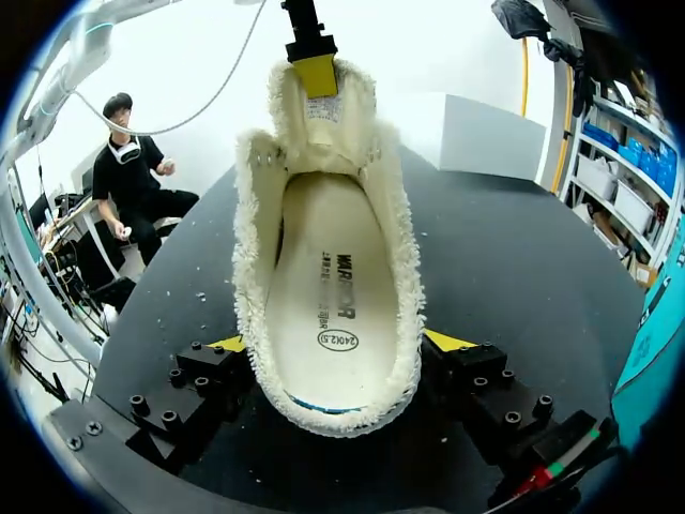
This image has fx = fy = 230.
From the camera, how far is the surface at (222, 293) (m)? 0.15
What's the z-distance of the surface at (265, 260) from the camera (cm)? 11
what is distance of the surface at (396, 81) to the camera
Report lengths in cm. 107
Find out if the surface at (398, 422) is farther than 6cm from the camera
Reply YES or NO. YES
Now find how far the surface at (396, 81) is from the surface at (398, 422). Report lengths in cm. 153
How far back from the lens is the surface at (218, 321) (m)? 0.13
